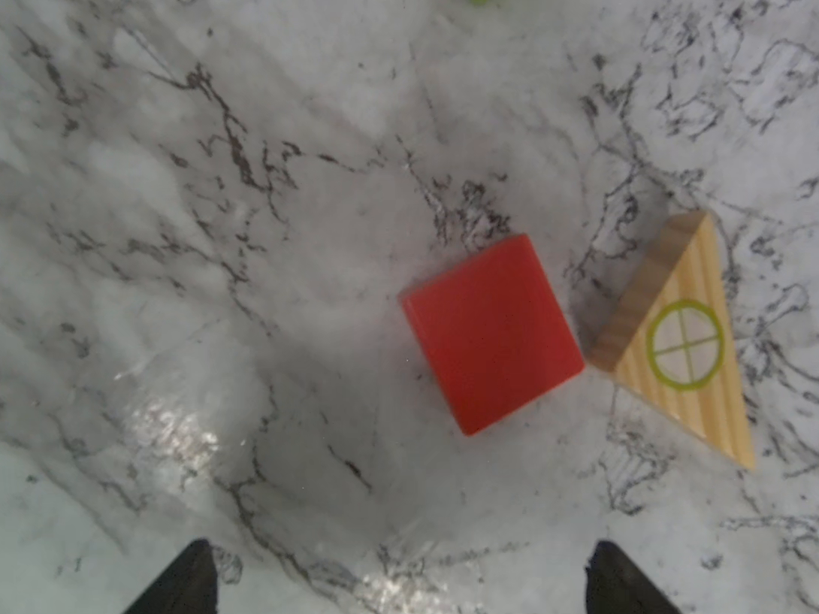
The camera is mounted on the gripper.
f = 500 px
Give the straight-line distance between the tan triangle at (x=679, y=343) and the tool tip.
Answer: About 2.9 in
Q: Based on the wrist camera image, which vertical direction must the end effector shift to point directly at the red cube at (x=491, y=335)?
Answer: Up
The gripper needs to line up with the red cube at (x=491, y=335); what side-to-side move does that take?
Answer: Right: 0.8 in
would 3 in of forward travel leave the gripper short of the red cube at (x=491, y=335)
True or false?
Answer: False
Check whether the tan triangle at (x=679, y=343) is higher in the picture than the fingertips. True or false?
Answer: True
